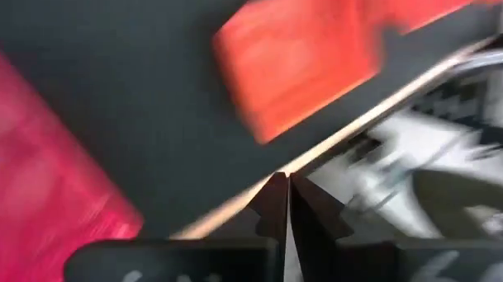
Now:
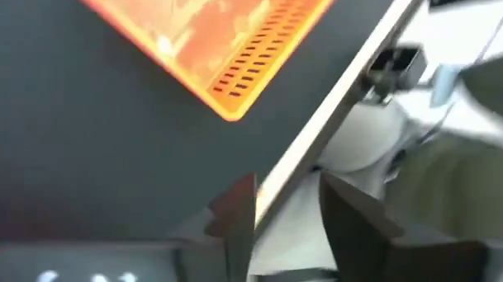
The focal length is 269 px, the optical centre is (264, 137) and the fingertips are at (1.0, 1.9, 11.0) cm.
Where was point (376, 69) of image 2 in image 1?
[350, 145]
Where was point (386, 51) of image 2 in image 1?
[361, 135]
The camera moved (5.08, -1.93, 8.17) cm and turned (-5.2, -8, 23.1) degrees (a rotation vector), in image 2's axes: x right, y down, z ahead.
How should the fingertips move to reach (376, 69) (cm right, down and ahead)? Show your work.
Same point in image 1: (350, 145)
Lens distortion: small
Without the rotation = (350, 145) rotated by (5.2, 8, -23.1) degrees = (384, 77)
Disparity in x = 384 − 376 = 8 px, too small to triangulate
Depth ≈ 29.8 cm
Right of the camera = (x − centre x) × depth / focal length = (376 − 264) × 29.8 / 269 = 12.4 cm
Down from the camera = (y − centre y) × depth / focal length = (69 − 137) × 29.8 / 269 = -7.5 cm
From the fingertips = (right, down, depth) − fingertips = (12.4, -7.5, 29.8) − (1.0, 1.9, 11.0) = (11.4, -9.4, 18.8) cm
Between the fingers? no
